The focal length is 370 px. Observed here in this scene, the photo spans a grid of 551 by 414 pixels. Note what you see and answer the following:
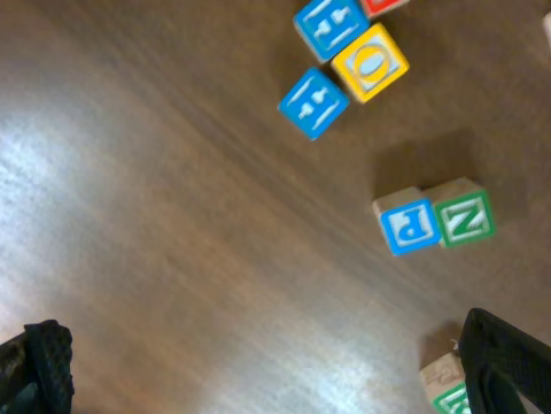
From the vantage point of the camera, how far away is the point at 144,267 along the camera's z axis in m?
0.297

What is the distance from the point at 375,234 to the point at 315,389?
147 millimetres

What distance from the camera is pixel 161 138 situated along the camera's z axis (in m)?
0.264

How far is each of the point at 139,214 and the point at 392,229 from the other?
0.605 ft

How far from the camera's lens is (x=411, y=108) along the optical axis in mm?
241

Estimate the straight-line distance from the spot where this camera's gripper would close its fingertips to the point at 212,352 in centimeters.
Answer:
24.3

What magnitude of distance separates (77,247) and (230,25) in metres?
0.211

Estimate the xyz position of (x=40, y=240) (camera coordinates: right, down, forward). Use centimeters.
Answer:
(-19.8, 2.9, 30.2)

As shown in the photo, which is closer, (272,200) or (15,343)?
(15,343)

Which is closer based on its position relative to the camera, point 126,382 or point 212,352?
point 212,352

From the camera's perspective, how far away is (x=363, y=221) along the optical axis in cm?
26.6

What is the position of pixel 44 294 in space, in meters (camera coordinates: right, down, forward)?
(-0.206, 0.078, 0.318)

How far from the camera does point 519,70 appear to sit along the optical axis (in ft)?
0.750

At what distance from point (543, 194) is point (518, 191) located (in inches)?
0.61

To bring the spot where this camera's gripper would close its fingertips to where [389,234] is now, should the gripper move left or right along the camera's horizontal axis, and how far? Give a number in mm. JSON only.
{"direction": "right", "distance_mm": 77}

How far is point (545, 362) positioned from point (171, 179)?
0.245 meters

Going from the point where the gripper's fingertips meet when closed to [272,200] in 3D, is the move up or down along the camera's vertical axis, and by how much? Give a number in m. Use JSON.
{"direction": "up", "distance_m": 0.038}

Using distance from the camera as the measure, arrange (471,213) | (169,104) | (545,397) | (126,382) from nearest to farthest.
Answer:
1. (545,397)
2. (471,213)
3. (169,104)
4. (126,382)

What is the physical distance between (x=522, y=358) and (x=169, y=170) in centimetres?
24.1

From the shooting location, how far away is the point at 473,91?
0.234m

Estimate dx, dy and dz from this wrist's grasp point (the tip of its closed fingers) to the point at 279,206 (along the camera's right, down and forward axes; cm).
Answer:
(0.9, -3.4, 17.5)

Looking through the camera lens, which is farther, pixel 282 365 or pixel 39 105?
pixel 282 365

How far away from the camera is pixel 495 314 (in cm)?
27.6

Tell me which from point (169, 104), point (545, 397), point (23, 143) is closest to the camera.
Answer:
point (545, 397)

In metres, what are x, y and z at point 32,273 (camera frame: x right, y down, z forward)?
(-0.213, 0.058, 0.313)

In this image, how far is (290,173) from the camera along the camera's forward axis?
0.262 metres

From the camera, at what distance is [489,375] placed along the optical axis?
80mm
